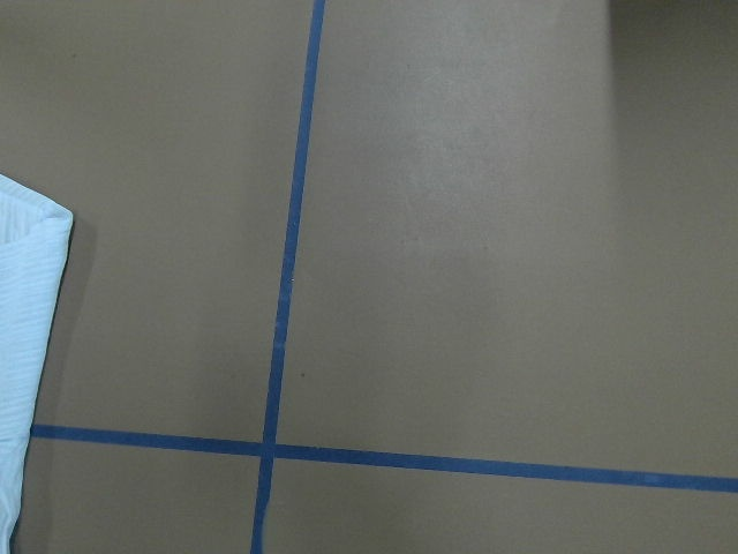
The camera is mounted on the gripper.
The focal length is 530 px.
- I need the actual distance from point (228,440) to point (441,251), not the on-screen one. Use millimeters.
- approx. 219 millimeters
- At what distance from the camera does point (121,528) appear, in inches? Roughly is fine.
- approx. 15 inches
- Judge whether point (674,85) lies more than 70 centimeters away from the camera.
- nope
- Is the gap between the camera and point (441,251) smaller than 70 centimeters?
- yep
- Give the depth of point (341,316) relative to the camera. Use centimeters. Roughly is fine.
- approx. 42 centimeters
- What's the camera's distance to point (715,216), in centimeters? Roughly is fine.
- approx. 42 centimeters
